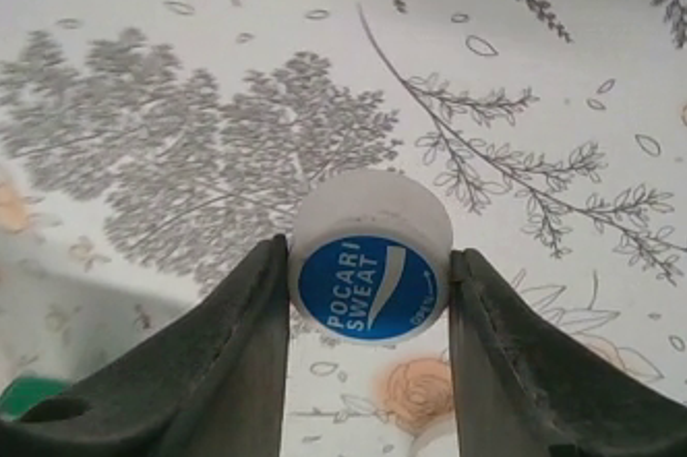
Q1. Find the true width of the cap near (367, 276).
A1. Close to 2.7cm.

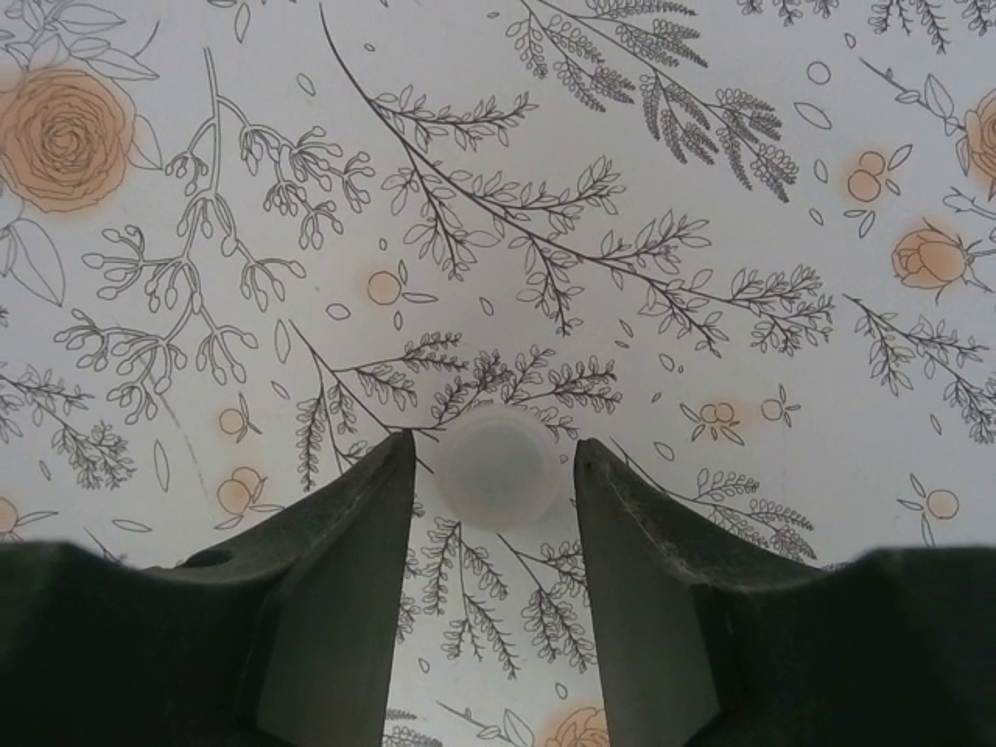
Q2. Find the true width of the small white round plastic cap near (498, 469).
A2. Close to 3.4cm.

